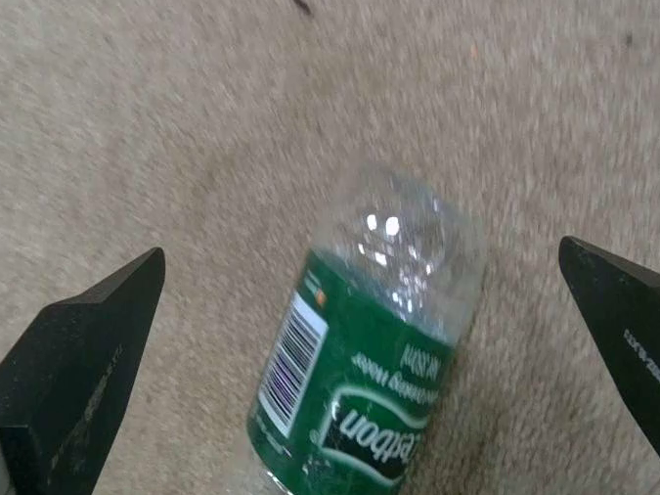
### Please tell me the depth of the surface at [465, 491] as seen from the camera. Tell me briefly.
Roughly 19.6 centimeters.

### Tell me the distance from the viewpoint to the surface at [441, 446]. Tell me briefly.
Somewhere near 20.0 centimeters.

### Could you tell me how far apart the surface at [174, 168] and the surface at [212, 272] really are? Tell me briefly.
It's about 4.8 centimeters.

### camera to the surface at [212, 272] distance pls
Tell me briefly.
The camera is 23.7 centimeters from the surface at [212, 272].

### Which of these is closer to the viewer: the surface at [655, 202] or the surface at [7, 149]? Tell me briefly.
The surface at [655, 202], by the look of it.

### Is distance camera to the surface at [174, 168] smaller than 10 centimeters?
no

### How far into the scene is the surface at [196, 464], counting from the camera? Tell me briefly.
Roughly 22.7 centimeters from the viewpoint.

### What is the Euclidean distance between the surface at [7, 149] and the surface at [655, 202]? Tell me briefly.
About 33.6 centimeters, straight-line.

